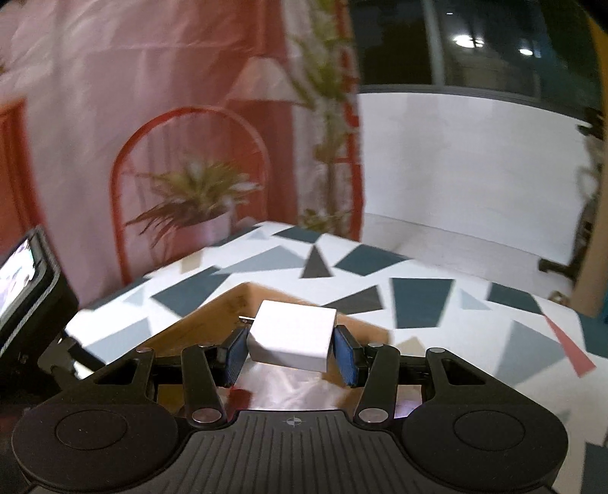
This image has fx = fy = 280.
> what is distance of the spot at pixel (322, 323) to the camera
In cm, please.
Its depth is about 13.2cm.
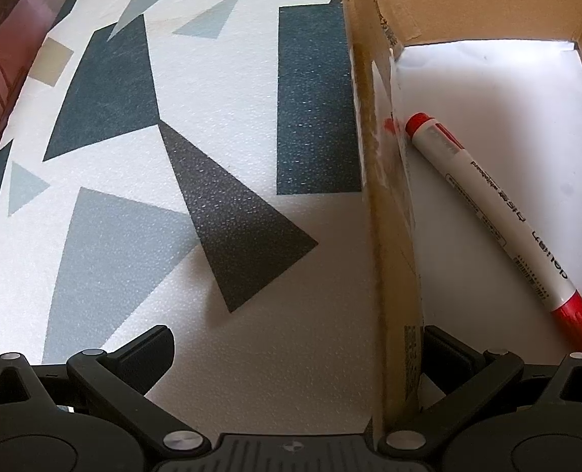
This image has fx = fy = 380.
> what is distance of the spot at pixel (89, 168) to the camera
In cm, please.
Its depth is about 23.5cm.
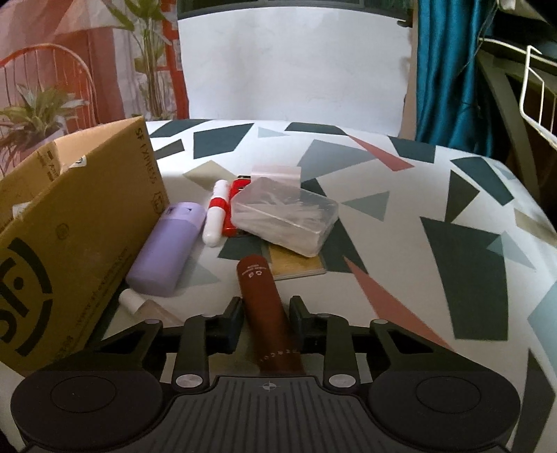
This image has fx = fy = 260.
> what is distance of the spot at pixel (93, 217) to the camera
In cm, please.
Its depth is about 14.4cm.
